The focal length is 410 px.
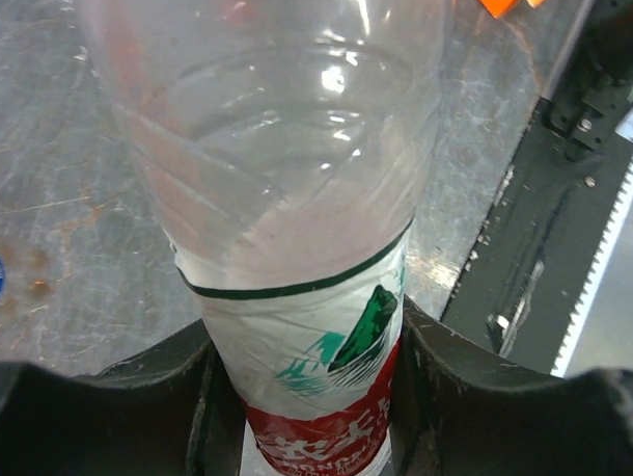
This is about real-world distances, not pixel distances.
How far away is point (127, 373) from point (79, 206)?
0.299 metres

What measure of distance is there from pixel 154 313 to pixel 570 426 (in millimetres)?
324

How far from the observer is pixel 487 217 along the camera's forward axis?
1.215 feet

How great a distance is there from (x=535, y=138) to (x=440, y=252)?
0.489 ft

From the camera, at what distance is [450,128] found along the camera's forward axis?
0.373m

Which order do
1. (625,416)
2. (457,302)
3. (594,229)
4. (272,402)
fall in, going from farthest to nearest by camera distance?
(594,229) → (457,302) → (272,402) → (625,416)

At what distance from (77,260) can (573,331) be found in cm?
43.4

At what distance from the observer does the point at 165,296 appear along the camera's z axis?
1.069 feet

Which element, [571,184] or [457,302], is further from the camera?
[571,184]

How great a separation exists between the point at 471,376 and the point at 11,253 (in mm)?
357

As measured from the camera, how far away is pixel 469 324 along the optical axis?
0.358 metres

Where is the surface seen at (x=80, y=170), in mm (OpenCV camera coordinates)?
(-188, -53, 325)

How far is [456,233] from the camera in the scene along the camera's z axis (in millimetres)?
365

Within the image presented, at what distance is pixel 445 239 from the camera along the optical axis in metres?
0.363

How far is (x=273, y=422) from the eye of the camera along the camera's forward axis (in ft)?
0.226

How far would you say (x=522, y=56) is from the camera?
0.391m

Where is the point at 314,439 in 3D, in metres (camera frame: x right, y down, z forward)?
(0.000, 0.034, 0.069)

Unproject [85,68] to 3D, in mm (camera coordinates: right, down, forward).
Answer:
(-189, -139, 333)

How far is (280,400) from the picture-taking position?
64 millimetres

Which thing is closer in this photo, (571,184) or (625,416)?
(625,416)

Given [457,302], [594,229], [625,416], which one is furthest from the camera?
[594,229]

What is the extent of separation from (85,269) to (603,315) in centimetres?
45.8

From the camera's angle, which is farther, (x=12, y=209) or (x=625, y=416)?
(x=12, y=209)
